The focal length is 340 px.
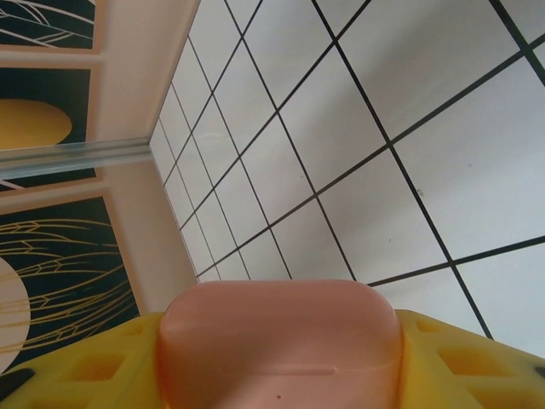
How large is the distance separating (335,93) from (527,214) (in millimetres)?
171

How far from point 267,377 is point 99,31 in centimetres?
53.0

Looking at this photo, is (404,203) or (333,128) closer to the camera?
(404,203)

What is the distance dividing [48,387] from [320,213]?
0.298 metres

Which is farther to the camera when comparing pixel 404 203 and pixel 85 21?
pixel 85 21

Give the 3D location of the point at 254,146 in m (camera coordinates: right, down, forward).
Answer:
(-0.022, -0.074, 0.410)

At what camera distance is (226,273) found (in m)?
0.553

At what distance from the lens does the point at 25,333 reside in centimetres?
56.1

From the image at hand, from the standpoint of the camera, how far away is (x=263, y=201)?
41.9 centimetres

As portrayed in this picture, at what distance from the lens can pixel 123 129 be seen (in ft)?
2.303

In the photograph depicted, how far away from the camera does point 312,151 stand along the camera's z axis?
13.09 inches

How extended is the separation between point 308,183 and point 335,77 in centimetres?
10.6

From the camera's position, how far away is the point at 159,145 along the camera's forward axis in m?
0.668

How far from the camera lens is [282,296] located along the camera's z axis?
0.081m

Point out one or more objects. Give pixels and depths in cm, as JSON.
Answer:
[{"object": "case", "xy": [277, 341], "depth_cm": 7.6}]

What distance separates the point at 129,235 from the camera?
2.284 feet

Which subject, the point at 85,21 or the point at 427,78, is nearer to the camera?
the point at 427,78

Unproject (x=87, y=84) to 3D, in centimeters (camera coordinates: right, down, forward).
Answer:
(-30.1, -20.0, 54.2)
